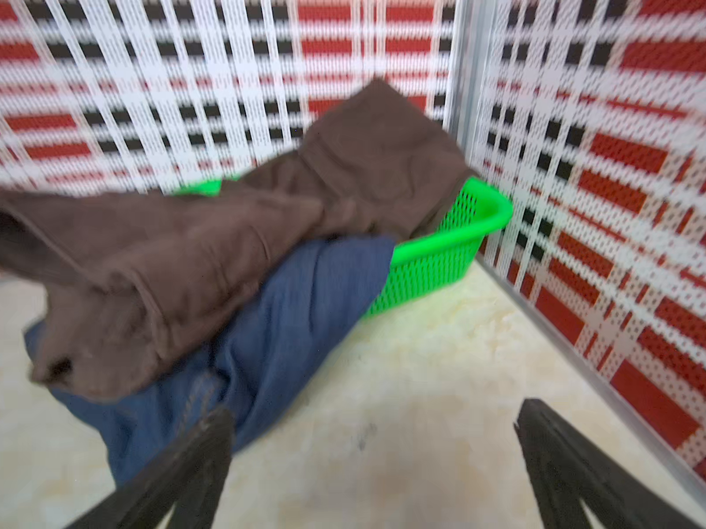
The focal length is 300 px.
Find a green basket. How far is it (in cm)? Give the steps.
Pixel: (430, 261)
Edge pixels: (372, 314), (501, 194)
Apparent size = √((501 − 372)² + (314 − 194)²) = 176 px
Physical size ≈ 19.4 cm
Depth = focal length × physical size / apparent size = 300 × 19.4 / 176 = 33.1 cm
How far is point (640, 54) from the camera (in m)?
0.242
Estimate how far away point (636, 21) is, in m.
0.243
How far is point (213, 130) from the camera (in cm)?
43.0
